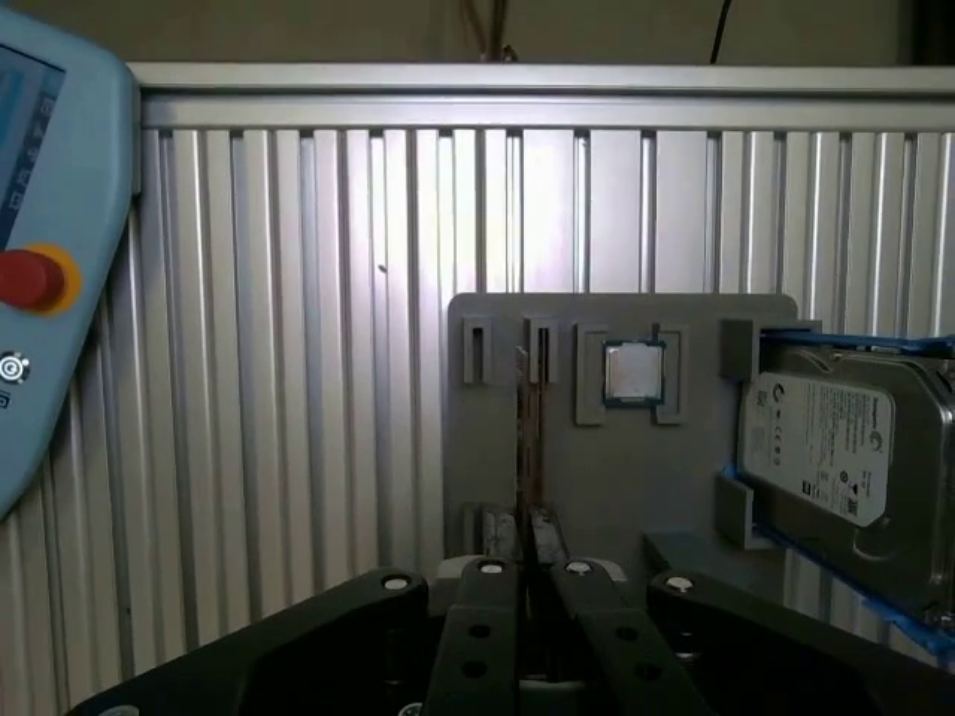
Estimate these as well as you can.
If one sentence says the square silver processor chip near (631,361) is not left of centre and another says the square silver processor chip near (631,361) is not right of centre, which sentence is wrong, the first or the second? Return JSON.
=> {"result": "the second"}
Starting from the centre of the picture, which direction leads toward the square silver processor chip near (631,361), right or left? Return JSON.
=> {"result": "right"}
